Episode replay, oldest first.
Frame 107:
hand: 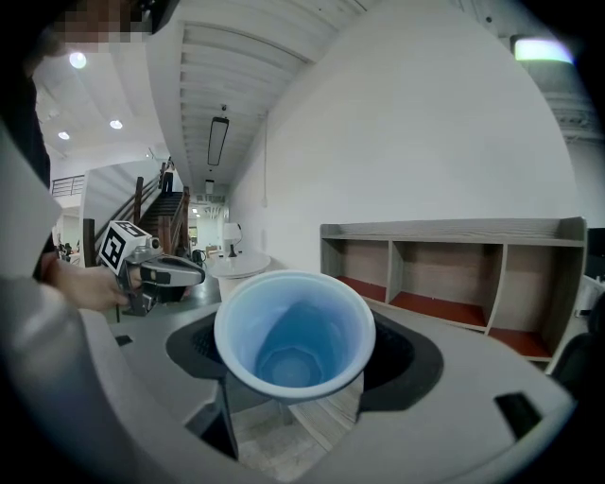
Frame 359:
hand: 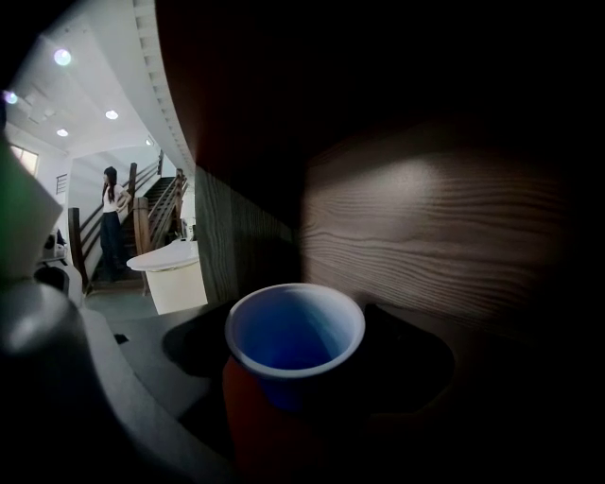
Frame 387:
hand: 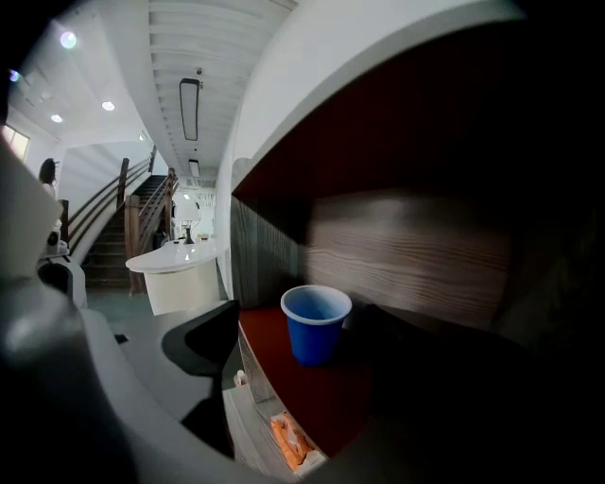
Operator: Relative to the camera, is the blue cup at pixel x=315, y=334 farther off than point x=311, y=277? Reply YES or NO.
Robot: NO
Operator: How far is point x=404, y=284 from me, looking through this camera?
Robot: Point x=404, y=284 has a depth from the camera of 13 cm.
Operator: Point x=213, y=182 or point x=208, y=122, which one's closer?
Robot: Comparing point x=208, y=122 with point x=213, y=182, the nearer to the camera is point x=208, y=122.
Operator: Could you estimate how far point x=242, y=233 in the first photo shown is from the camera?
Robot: Point x=242, y=233 in the first photo shown has a depth from the camera of 248 cm.
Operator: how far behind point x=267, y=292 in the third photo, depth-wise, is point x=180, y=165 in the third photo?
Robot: Relative to the camera, point x=180, y=165 in the third photo is deeper than point x=267, y=292 in the third photo by 273 cm.
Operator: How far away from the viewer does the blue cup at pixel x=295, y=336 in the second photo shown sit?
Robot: Judging by eye, the blue cup at pixel x=295, y=336 in the second photo shown is 11 cm from the camera.
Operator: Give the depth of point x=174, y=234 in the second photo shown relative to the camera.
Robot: Seen from the camera, point x=174, y=234 in the second photo shown lies at a depth of 257 cm.
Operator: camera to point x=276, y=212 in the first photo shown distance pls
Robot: Along the camera's viewing axis, point x=276, y=212 in the first photo shown is 133 cm out.
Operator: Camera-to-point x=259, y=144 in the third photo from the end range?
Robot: Point x=259, y=144 in the third photo from the end lies at roughly 174 cm from the camera.
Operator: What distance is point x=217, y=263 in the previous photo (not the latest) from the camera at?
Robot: From where the picture was taken, point x=217, y=263 in the previous photo (not the latest) is about 17 cm away.
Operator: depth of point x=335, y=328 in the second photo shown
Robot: Point x=335, y=328 in the second photo shown has a depth from the camera of 10 cm.
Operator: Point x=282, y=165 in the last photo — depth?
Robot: Along the camera's viewing axis, point x=282, y=165 in the last photo is 11 cm out.
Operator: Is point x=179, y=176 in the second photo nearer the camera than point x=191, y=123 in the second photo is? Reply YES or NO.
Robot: NO
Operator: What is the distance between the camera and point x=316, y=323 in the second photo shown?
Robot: From where the picture was taken, point x=316, y=323 in the second photo shown is about 10 cm away.
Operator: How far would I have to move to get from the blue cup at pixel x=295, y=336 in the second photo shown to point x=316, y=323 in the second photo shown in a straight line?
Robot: A string stretched from the blue cup at pixel x=295, y=336 in the second photo shown to point x=316, y=323 in the second photo shown would measure 2 cm.
